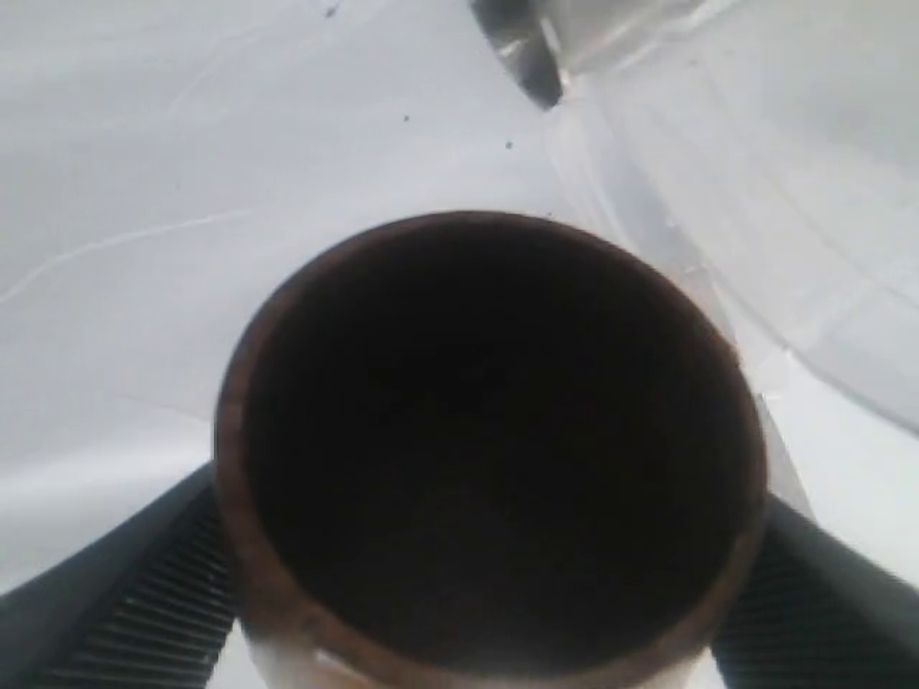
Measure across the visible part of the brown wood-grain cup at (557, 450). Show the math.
Physical span ≈ 6.9 cm
Opposite edges: (217, 450), (764, 450)
Apparent span = 764 - 217 = 547 px
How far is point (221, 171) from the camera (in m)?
0.555
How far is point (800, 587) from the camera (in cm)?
8.7
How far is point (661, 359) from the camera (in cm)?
10.7
